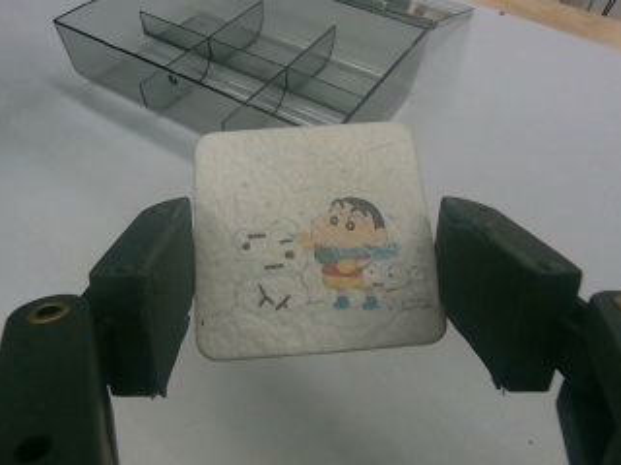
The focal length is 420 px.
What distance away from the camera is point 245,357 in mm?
84

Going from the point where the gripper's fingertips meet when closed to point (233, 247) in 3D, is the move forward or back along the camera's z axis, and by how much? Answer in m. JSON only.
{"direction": "back", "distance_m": 0.025}

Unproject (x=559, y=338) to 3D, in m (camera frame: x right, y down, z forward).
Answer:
(0.041, 0.017, 0.071)

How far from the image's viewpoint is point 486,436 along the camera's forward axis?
0.158 m

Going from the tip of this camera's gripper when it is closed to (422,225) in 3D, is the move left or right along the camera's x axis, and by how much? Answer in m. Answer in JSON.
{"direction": "right", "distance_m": 0.022}

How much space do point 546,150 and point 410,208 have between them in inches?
7.94

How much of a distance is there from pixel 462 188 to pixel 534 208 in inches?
1.45

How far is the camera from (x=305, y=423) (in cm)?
15.6

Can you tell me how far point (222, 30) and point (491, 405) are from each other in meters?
0.256

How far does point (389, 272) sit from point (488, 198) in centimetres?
16.2

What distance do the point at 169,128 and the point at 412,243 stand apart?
199 millimetres

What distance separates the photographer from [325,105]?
0.250 metres

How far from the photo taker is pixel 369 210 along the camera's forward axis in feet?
0.301

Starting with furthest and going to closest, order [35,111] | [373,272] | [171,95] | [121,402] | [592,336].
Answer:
[35,111]
[171,95]
[121,402]
[373,272]
[592,336]

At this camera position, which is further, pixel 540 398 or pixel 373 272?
pixel 540 398

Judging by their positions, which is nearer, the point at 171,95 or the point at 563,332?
the point at 563,332

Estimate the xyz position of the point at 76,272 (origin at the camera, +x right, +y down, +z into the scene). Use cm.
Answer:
(-10.6, 1.8, 18.5)

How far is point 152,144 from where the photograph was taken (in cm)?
23.7

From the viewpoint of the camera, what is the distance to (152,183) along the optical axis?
22.0cm

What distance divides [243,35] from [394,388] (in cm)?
24.8

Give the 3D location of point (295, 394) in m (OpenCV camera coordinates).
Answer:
(-0.006, 0.062, 0.161)

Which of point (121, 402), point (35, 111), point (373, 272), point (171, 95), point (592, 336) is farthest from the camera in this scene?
point (35, 111)

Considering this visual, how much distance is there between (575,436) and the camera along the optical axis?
66 mm

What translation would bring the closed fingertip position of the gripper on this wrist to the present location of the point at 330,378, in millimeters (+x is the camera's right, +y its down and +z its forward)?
(6, 51, 53)

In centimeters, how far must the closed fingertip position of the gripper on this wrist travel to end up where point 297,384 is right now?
7.4

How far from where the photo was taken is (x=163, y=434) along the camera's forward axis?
14.9 cm
